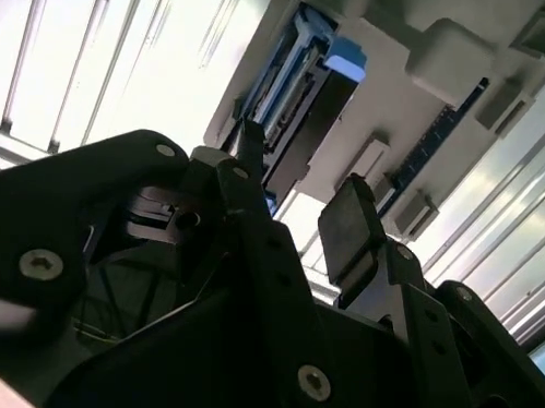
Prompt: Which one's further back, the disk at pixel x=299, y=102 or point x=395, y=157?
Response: Point x=395, y=157

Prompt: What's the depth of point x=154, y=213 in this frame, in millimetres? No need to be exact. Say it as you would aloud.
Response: One hundred four millimetres

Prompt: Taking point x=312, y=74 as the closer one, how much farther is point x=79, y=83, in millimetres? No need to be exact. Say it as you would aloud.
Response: One hundred fifty-five millimetres

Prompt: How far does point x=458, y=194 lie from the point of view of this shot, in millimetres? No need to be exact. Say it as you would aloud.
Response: Three hundred eighty-eight millimetres

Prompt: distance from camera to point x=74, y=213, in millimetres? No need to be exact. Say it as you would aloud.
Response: Seventy-six millimetres

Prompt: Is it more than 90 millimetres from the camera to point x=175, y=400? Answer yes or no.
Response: No

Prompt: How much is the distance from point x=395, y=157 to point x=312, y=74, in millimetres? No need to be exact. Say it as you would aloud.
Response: One hundred ninety-eight millimetres

